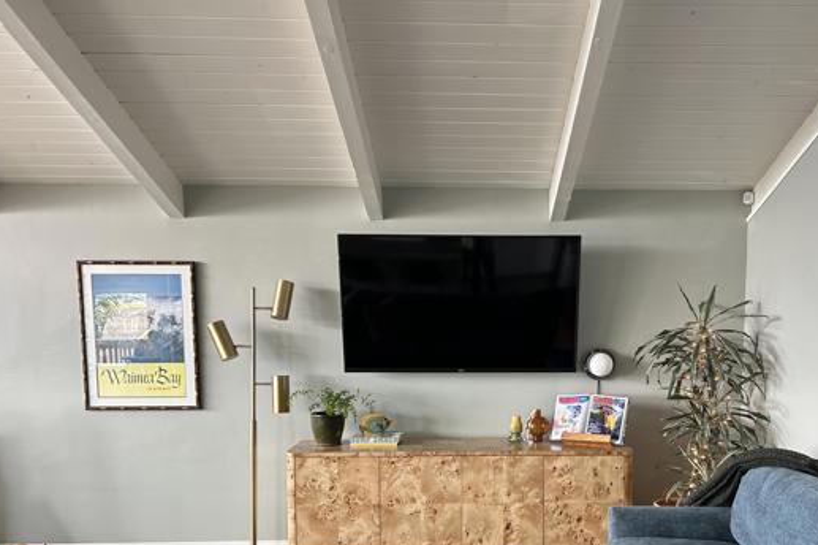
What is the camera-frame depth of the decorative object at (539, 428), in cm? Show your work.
Edges: (537, 408), (537, 443)
Actual size parallel to the image plane ≈ 21.5 cm
Size in pixels = 443 - 408 = 35 px
Focal length ≈ 760 px
Depth = focal length · actual size / size in pixels = 760 · 21.5 / 35 = 466.9 cm
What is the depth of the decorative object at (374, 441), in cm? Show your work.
Edges: (347, 443), (401, 439)
Actual size parallel to the image plane ≈ 32.7 cm
Size in pixels = √((401 - 347)² + (443 - 439)²) = 54 px
Depth = focal length · actual size / size in pixels = 760 · 32.7 / 54 = 460.2 cm
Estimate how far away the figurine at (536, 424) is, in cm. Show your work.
Edges: (538, 408), (538, 443)
Actual size parallel to the image plane ≈ 21.7 cm
Size in pixels = 443 - 408 = 35 px
Depth = focal length · actual size / size in pixels = 760 · 21.7 / 35 = 471.2 cm
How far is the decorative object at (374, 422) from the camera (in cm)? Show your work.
Edges: (358, 423), (391, 423)
Actual size parallel to the image plane ≈ 20.2 cm
Size in pixels = 391 - 358 = 33 px
Depth = focal length · actual size / size in pixels = 760 · 20.2 / 33 = 465.2 cm
